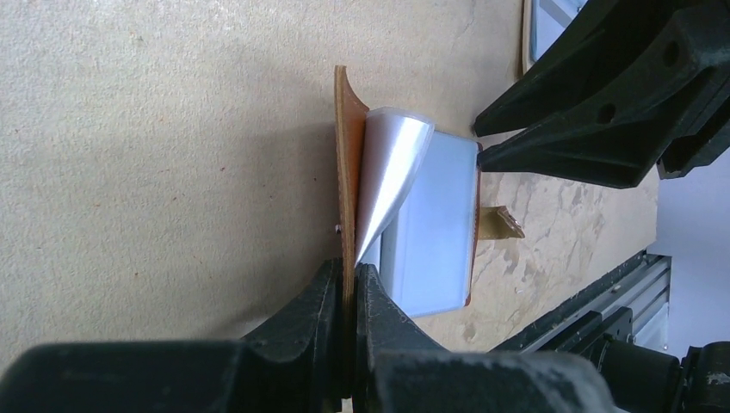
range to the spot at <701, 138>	0.16 m
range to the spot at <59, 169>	0.11 m
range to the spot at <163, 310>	0.13 m
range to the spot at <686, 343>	0.56 m
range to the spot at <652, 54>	0.13 m
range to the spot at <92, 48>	0.11 m
